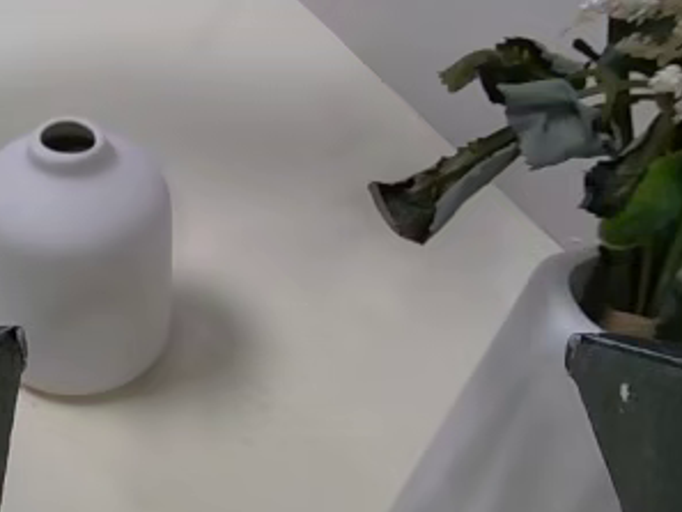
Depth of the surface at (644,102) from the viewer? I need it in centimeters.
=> Estimated at 17.2 cm.
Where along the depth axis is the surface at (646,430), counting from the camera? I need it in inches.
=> Looks like 3.7 in.
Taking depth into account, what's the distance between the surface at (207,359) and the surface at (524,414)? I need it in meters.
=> It's about 0.176 m.
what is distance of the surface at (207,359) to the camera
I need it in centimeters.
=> Looks like 35.6 cm.
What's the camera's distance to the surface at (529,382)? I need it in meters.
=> Estimated at 0.205 m.
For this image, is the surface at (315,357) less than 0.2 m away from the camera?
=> Nope.
